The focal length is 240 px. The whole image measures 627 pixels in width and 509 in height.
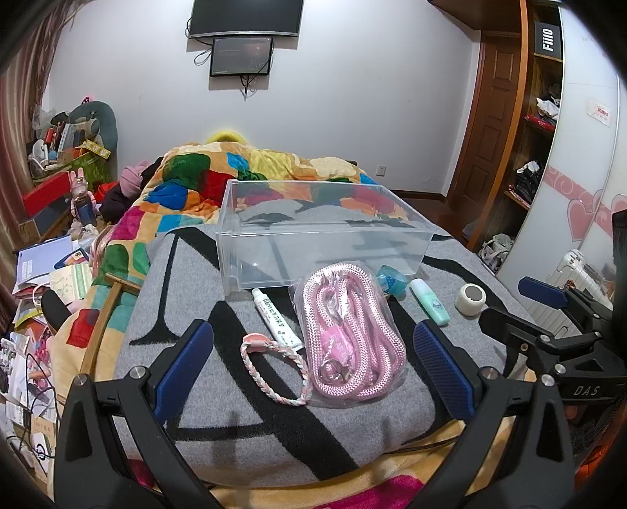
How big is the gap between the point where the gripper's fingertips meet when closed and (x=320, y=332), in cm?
5.6

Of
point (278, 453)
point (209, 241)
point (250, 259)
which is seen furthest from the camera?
point (209, 241)

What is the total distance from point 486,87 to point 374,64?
115.4 centimetres

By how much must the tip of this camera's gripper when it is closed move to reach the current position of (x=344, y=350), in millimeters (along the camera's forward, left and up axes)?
(45, -24, -41)

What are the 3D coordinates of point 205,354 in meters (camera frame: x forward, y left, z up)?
(0.092, 0.048, -0.045)

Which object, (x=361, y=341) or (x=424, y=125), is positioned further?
(x=424, y=125)

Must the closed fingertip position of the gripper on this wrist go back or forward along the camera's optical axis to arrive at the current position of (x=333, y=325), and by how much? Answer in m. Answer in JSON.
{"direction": "forward", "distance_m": 0.056}

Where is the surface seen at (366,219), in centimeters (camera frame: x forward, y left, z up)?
(42.3, -9.5, 6.1)

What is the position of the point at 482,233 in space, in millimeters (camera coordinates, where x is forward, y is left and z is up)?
(1290, -1101, 126)

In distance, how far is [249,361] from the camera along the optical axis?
0.170m

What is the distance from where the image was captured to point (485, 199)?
175.1 centimetres

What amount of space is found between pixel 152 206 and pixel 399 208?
61.8 cm

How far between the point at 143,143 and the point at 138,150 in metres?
0.066

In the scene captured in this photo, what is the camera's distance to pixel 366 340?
0.589 ft

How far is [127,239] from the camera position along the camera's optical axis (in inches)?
17.36

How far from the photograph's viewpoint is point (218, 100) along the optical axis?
4.309 ft

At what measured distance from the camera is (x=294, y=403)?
15.1cm

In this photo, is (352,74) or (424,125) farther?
(424,125)

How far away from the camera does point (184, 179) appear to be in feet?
2.100

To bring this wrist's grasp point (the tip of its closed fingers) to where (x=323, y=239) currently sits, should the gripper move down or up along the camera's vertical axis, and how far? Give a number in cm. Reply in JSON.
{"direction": "up", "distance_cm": 4.9}

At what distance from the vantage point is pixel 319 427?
140mm

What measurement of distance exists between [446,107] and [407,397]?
8.117 ft

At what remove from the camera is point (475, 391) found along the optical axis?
54mm

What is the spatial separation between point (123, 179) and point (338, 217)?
901 millimetres

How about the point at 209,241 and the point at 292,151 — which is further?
the point at 292,151

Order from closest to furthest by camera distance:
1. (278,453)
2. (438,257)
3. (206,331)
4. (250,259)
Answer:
(206,331) → (278,453) → (250,259) → (438,257)

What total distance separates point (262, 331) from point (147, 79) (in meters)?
1.846
